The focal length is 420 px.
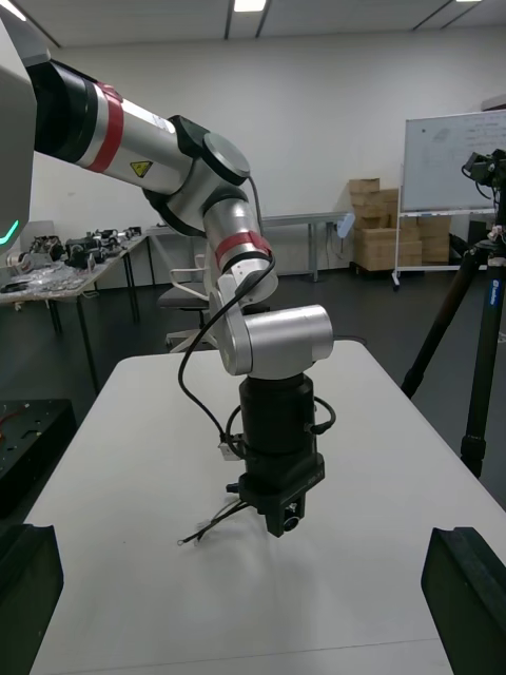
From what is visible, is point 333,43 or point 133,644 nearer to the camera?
point 133,644

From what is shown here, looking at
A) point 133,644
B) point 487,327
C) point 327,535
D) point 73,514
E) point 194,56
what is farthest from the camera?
point 194,56

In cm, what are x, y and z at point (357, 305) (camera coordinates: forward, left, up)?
(405.5, -108.2, 32.6)

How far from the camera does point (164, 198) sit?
1.794 ft

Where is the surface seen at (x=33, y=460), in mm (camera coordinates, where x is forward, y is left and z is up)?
(1813, 943, -537)

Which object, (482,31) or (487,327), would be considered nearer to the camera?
(487,327)

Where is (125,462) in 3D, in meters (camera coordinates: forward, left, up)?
(0.771, 0.226, -0.231)

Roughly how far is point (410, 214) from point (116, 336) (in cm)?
335.1

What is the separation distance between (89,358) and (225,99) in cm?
347.8

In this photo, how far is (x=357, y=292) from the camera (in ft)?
14.569

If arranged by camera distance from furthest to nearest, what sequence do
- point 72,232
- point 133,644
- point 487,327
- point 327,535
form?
point 72,232 → point 487,327 → point 327,535 → point 133,644

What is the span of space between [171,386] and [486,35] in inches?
218.81

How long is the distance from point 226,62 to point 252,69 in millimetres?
291

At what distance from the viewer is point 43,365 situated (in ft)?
10.042

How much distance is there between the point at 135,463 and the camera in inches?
30.14

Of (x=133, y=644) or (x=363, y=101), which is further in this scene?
(x=363, y=101)

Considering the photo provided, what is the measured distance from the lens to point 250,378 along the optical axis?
47.0 centimetres

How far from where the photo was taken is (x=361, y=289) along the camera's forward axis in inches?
179.65

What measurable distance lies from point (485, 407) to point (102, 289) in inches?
186.51

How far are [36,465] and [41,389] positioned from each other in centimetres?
98.7

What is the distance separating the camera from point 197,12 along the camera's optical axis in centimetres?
388.8

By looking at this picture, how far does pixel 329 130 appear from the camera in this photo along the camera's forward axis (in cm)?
467.9

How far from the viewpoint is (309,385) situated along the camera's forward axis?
0.472 meters
